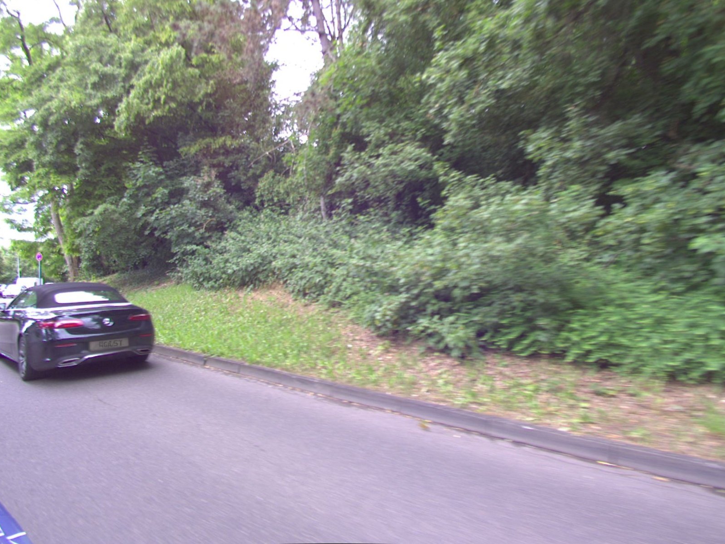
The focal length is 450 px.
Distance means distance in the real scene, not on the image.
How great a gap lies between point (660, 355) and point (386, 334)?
341 cm

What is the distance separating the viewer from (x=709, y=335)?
14.9 feet

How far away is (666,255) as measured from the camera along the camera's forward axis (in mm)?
5213

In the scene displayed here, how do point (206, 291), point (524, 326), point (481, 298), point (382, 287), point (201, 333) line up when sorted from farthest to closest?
1. point (206, 291)
2. point (201, 333)
3. point (382, 287)
4. point (481, 298)
5. point (524, 326)

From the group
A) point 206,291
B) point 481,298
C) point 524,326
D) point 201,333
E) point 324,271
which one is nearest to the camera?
point 524,326

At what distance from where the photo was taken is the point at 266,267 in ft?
39.4

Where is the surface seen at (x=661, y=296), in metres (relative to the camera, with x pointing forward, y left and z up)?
(4.92, -3.12, -0.24)

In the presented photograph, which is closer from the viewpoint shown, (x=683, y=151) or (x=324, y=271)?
(x=683, y=151)

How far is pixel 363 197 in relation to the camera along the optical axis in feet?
37.5

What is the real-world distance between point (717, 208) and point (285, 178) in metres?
13.1

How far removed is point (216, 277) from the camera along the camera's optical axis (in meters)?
12.8

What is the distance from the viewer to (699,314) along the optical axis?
4725 millimetres

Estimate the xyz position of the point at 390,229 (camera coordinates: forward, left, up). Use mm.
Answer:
(9972, -605, 911)

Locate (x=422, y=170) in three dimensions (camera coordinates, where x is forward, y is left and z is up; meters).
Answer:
(9.54, -1.25, 2.06)

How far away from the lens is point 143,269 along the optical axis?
2246 centimetres

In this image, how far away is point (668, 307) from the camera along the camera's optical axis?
4922 millimetres

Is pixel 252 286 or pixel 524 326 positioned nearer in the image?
pixel 524 326

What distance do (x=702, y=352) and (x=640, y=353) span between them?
505 mm

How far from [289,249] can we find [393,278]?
486 centimetres

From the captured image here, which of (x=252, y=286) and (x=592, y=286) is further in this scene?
(x=252, y=286)

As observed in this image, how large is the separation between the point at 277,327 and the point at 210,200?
26.4 ft

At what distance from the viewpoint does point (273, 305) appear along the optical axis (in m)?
9.64

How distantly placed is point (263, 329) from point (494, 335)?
13.8 ft
